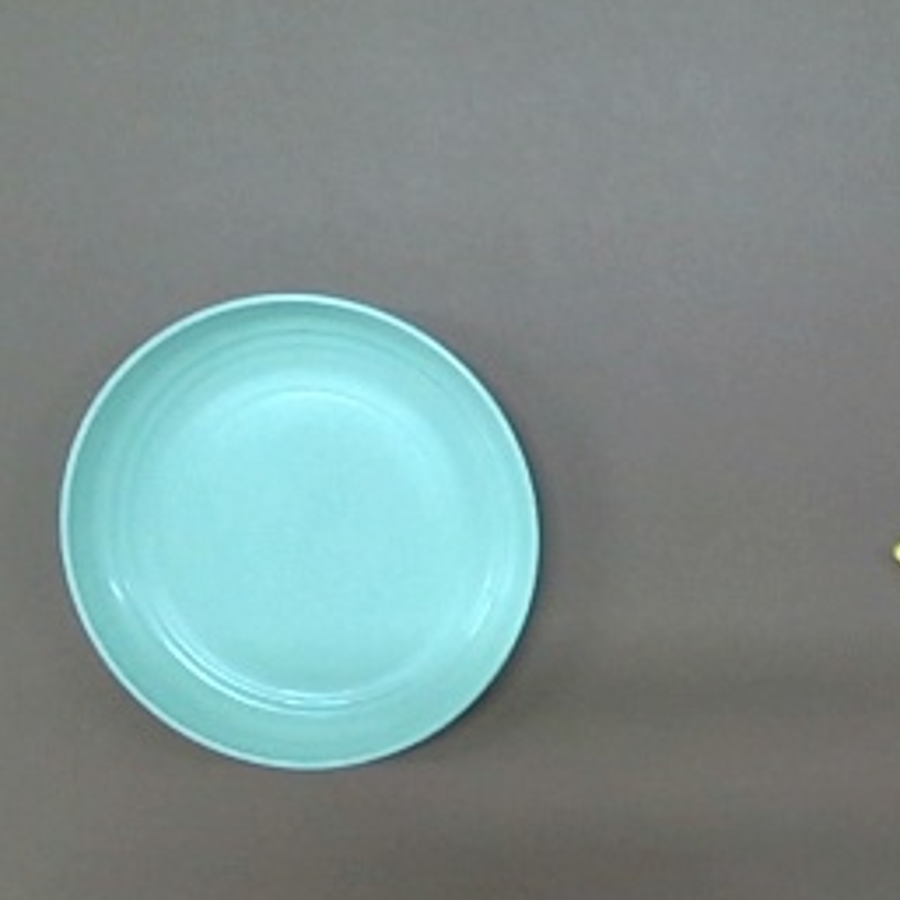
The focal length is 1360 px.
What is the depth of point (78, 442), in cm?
55.0
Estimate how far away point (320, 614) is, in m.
0.586
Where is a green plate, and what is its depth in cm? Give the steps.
Position in the image: (299, 537)
Opposite edges: (61, 532), (541, 532)
Size in the image = 541 - 61 = 480 px
Physical size ≈ 19.9 cm
Depth = focal length × physical size / size in the image = 1360 × 19.9 / 480 = 56.4 cm
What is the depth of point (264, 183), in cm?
55.7
